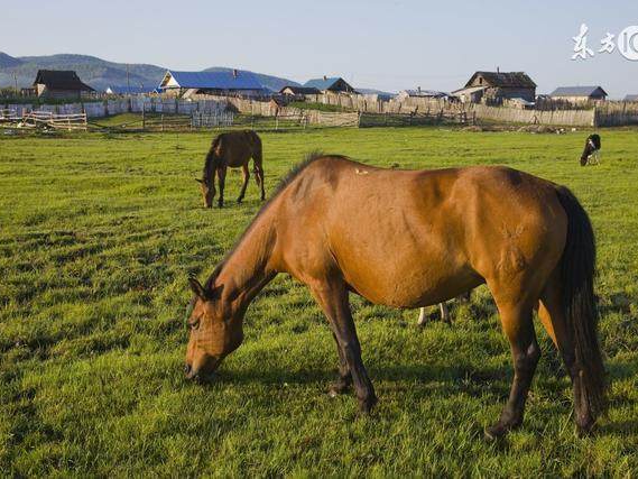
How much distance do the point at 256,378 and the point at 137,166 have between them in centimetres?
1831

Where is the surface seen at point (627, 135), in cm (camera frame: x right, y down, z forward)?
(2324, -786, 4165)

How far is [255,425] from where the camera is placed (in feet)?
14.6

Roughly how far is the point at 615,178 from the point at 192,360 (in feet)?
60.0

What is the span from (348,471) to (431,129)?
1931 inches

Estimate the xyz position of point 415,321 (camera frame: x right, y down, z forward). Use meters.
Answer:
(1.20, 1.02, 6.88)

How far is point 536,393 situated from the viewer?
5.03 meters

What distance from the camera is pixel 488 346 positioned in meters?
6.14

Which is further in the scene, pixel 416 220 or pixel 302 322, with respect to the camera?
pixel 302 322

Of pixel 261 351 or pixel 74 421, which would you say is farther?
pixel 261 351

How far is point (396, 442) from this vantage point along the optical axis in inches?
166

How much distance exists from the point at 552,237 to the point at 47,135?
39349 mm

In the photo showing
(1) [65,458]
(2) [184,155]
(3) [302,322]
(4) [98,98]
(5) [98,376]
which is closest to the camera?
(1) [65,458]

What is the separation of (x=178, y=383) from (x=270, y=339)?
1.36 m

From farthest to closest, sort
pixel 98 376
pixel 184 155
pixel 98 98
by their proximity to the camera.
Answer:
pixel 98 98, pixel 184 155, pixel 98 376

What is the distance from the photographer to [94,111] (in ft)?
175

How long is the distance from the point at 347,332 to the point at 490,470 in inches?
60.2

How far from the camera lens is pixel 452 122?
58370 mm

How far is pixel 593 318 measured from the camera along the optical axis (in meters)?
4.35

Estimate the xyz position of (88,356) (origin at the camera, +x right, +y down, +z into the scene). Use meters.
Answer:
(-2.44, 1.23, 5.88)

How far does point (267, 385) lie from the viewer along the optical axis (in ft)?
17.0

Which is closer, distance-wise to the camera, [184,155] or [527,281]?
[527,281]

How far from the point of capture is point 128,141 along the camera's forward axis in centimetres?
3339
